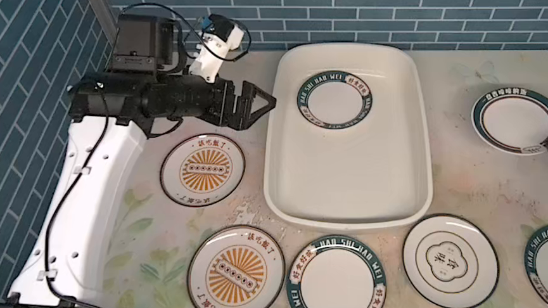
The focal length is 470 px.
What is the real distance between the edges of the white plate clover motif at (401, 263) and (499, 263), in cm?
18.4
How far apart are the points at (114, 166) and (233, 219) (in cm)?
51.5
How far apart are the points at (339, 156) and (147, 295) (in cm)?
45.6
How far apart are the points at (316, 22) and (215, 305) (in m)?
0.69
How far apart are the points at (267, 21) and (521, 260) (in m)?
0.79
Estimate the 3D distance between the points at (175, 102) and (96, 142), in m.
0.14
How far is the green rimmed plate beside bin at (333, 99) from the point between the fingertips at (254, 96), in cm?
41.0
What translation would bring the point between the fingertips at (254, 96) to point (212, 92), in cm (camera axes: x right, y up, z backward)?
-4.2, 0.6, 9.3
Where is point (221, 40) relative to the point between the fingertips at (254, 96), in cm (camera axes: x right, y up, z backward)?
-3.1, 7.8, 9.0
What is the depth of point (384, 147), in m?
1.04
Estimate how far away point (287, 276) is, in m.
0.85
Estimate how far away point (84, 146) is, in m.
0.46
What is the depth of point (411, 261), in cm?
87.7
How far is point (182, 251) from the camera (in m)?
0.90
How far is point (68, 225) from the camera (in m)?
0.42
